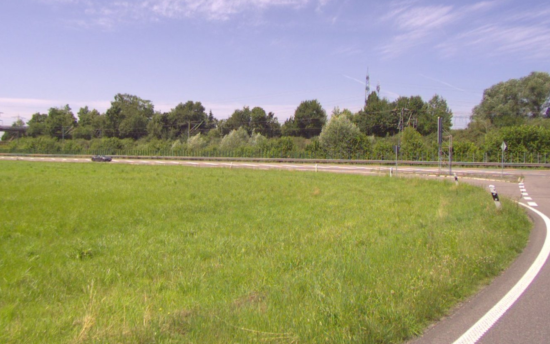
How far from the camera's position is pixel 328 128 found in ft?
220

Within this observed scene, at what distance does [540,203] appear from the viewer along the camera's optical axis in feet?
55.0

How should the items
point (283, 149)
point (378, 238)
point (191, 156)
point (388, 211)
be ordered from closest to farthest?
point (378, 238)
point (388, 211)
point (283, 149)
point (191, 156)

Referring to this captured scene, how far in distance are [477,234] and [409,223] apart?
415 cm

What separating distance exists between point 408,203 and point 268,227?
9.13m

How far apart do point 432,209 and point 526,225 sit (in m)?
6.28

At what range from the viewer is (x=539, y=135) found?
57.2 meters

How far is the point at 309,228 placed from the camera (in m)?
12.2

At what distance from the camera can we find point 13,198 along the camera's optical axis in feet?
52.6

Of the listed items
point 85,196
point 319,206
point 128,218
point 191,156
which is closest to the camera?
point 128,218

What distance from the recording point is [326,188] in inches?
1028

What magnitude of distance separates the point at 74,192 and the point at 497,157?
2133 inches

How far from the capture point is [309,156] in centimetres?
6872

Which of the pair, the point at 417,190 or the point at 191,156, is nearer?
the point at 417,190

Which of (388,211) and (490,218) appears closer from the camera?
(490,218)

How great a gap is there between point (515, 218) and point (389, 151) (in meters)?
55.1

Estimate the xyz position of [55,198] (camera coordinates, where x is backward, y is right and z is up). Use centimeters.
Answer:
(-1741, -979, -116)

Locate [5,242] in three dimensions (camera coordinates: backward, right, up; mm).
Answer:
(-9359, -6550, -1655)

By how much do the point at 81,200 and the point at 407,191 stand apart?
17896 millimetres

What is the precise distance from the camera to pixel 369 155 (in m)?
65.0

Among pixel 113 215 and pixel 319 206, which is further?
pixel 319 206

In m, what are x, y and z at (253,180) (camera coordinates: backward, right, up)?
(-30.32, -1.60, -0.62)

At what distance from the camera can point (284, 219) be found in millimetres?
13811
